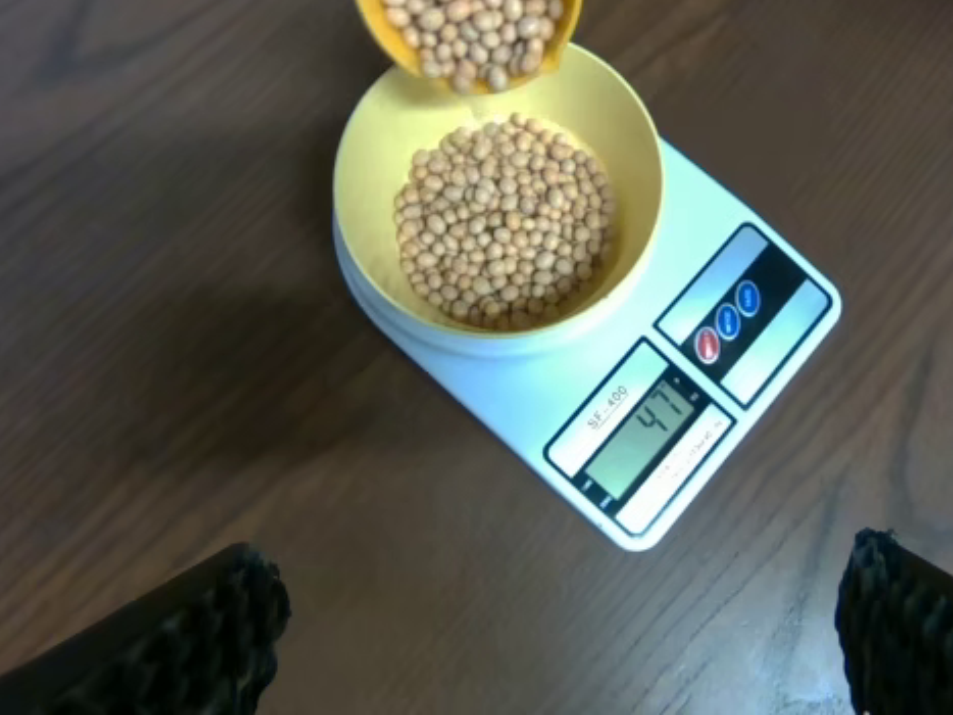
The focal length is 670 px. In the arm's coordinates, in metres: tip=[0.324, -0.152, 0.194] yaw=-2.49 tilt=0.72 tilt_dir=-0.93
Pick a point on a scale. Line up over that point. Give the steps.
Scale: at (764, 307)
Where the gripper would land: (556, 546)
Error right in the picture ≈ 0.093 m
Error up in the picture ≈ 0.105 m
Picture right, in the arm's axes = (cos(yaw), sin(yaw)) = (cos(-2.49), sin(-2.49)) = (-0.795, -0.606)
Picture up, in the arm's axes = (-sin(yaw), cos(yaw)) = (0.606, -0.795)
Move = error right × picture right + error up × picture up = 0.093 × (-0.795, -0.606) + 0.105 × (0.606, -0.795) = (-0.010, -0.140) m
Target = tip + move = (0.324, -0.152) + (-0.010, -0.140) = (0.314, -0.292) m
Length of the move = √((-0.010)² + (-0.140)²) = 0.140 m
Lined up to begin with (within 0.02 m)? 0.140 ≥ 0.02, so no
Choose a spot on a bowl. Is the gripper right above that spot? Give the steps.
Bowl: at (611, 133)
Where the gripper would land: (556, 546)
Error right in the picture ≈ 0.020 m
Error up in the picture ≈ 0.162 m
Picture right, in the arm's axes = (cos(yaw), sin(yaw)) = (cos(-2.49), sin(-2.49)) = (-0.795, -0.606)
Picture up, in the arm's axes = (-sin(yaw), cos(yaw)) = (0.606, -0.795)
Move = error right × picture right + error up × picture up = 0.020 × (-0.795, -0.606) + 0.162 × (0.606, -0.795) = (0.082, -0.141) m
Target = tip + move = (0.324, -0.152) + (0.082, -0.141) = (0.406, -0.293) m
Length of the move = √(0.082² + (-0.141)²) = 0.163 m
Lined up (within 0.02 m)? 0.163 ≥ 0.02, so no
